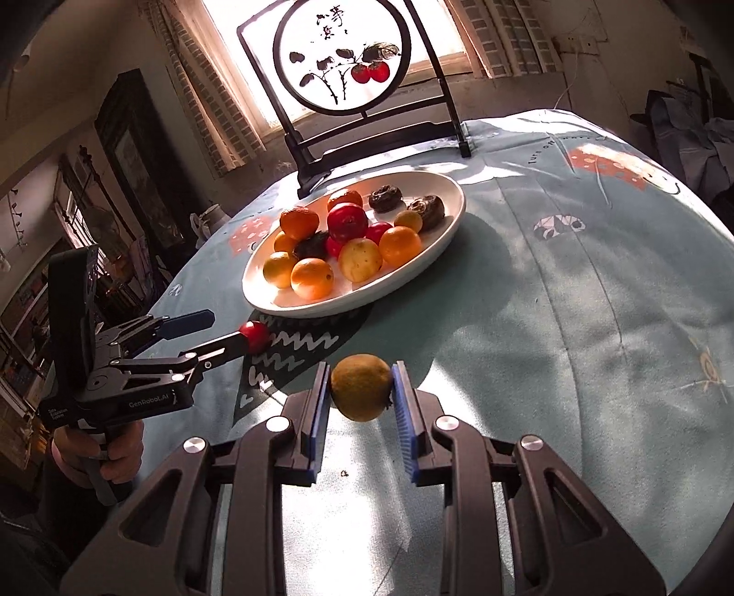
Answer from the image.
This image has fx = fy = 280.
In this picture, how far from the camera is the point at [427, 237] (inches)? approx. 10.3in
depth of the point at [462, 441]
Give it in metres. approx. 0.069m
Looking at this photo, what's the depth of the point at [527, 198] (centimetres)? approx. 24.2cm
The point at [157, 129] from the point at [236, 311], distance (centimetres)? approx. 168.5cm
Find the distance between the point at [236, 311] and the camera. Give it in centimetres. approx. 31.7cm
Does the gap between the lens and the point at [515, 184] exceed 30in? no
